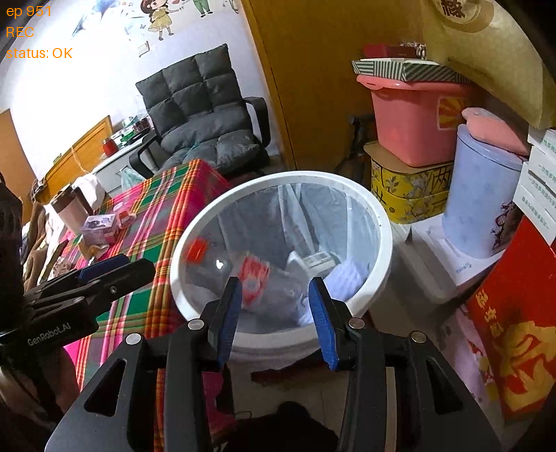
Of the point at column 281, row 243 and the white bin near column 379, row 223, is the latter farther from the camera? no
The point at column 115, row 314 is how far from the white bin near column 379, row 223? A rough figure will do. 315 millimetres
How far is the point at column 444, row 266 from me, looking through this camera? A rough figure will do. 337 millimetres
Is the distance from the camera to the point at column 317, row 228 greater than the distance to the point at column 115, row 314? yes
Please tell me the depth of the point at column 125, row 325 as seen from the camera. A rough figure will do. 180 millimetres
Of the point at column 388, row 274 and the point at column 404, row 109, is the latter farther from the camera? yes
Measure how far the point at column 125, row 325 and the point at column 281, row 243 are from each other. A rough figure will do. 260 millimetres
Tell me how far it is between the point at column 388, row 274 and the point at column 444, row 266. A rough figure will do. 327 millimetres
